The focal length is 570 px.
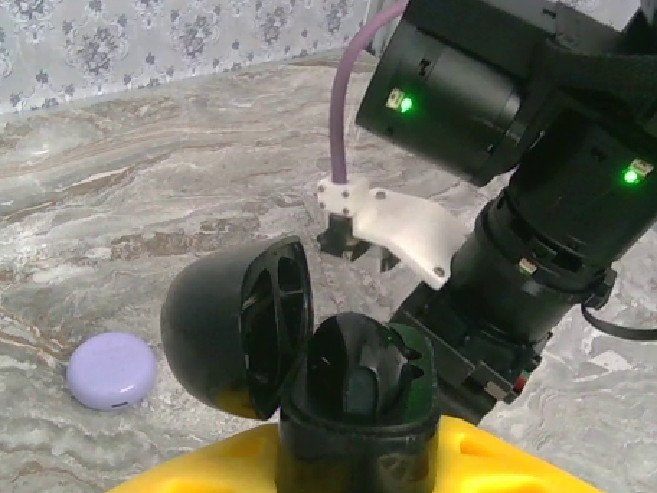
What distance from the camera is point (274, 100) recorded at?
2.114ft

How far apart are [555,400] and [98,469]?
30.4 centimetres

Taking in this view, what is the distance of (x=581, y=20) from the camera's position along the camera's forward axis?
211 mm

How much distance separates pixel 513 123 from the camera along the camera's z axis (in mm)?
204

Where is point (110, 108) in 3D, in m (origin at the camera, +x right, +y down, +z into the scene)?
(-0.216, -0.136, 0.562)

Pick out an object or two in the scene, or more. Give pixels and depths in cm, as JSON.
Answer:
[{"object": "glossy charging case", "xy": [359, 447], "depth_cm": 6.2}, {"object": "wall", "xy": [48, 0], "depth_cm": 51.4}]

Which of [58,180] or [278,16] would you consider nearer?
[58,180]

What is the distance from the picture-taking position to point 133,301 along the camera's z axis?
0.393 metres

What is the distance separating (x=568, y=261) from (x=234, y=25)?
56.3 cm

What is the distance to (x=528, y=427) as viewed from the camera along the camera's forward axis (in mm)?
381

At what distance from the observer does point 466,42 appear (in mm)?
199

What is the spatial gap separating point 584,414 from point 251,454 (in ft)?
1.269

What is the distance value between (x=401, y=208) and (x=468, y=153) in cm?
8.4

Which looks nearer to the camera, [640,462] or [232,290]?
[232,290]

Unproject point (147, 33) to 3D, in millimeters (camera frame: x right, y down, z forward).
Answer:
(-192, -226, 602)

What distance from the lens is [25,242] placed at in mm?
412

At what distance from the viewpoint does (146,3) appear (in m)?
0.581

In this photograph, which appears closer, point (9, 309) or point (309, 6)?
point (9, 309)
